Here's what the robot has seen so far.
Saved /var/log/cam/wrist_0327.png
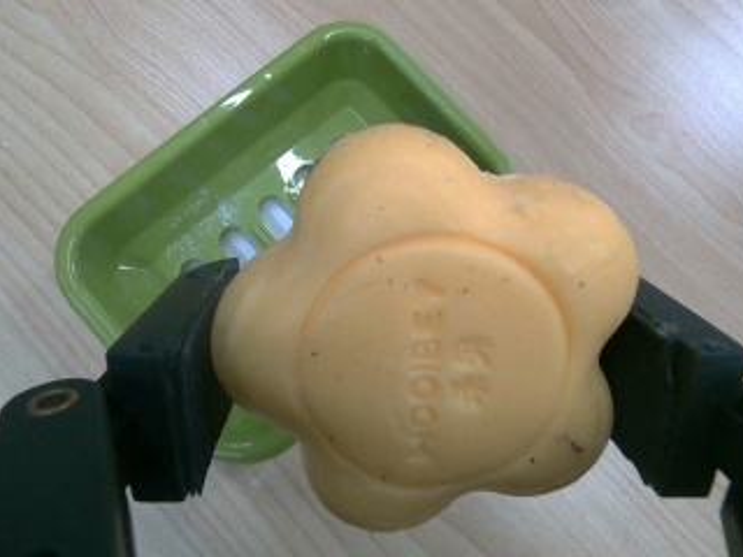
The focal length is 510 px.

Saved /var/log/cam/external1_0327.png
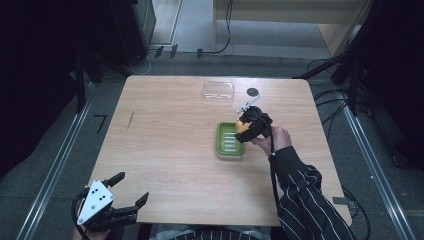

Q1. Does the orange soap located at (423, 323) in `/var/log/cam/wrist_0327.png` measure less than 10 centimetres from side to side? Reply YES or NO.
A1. YES.

